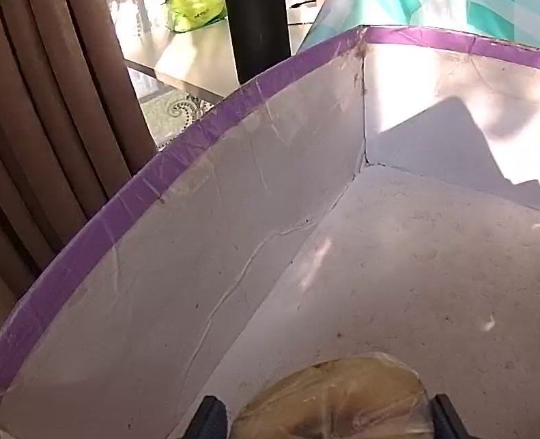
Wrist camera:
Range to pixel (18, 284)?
68.7 cm
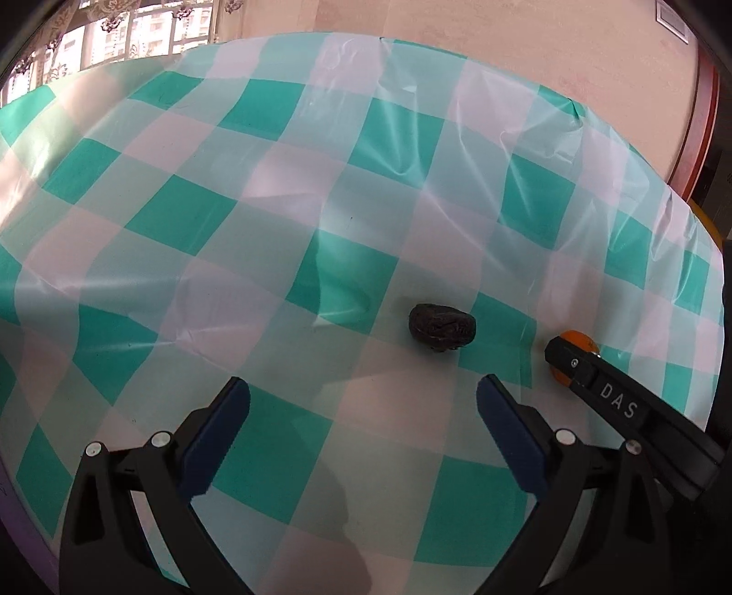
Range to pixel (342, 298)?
17.2 cm
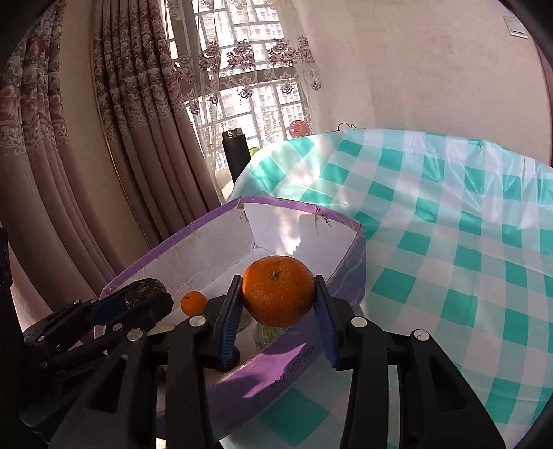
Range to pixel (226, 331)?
7.7 cm
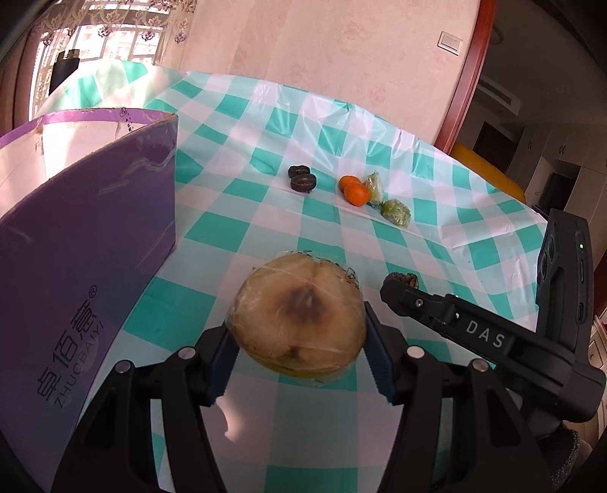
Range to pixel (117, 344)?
11.0 cm
